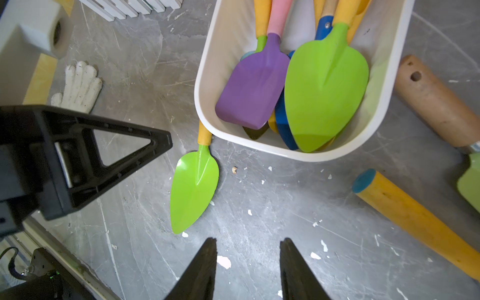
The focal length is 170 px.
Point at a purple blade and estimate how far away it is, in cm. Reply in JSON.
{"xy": [252, 91], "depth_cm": 18.6}
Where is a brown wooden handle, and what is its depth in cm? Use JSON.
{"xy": [429, 97], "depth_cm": 13.4}
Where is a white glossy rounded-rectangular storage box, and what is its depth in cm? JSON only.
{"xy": [232, 43], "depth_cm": 20.1}
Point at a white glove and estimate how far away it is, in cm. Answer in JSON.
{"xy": [84, 84], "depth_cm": 35.5}
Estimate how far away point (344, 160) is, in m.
0.177
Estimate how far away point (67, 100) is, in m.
0.374
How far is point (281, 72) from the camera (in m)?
0.177
